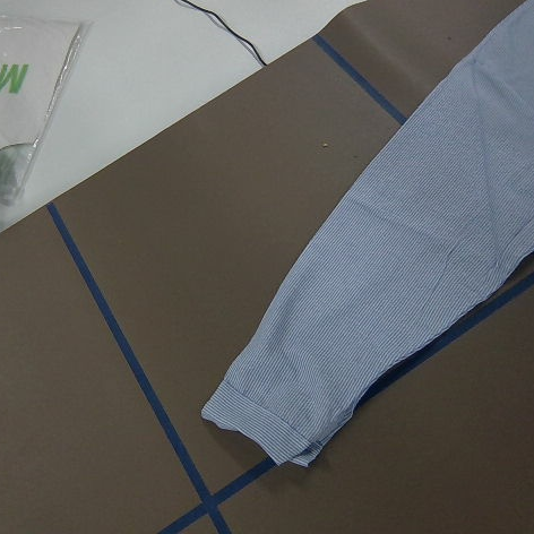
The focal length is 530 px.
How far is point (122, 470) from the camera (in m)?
0.51
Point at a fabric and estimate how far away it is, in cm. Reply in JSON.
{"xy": [496, 161], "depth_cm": 56.9}
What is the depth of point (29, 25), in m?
0.93
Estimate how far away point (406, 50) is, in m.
0.65
